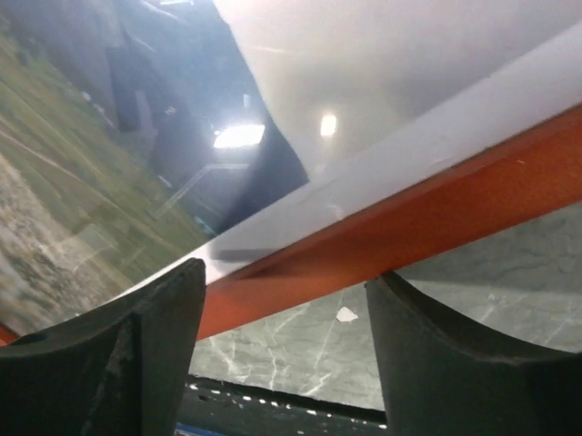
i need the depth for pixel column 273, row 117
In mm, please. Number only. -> 122
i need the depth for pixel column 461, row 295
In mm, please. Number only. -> 145
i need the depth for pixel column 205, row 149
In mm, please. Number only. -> 134
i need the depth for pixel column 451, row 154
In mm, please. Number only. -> 110
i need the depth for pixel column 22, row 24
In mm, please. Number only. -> 125
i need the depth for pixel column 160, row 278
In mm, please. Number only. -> 119
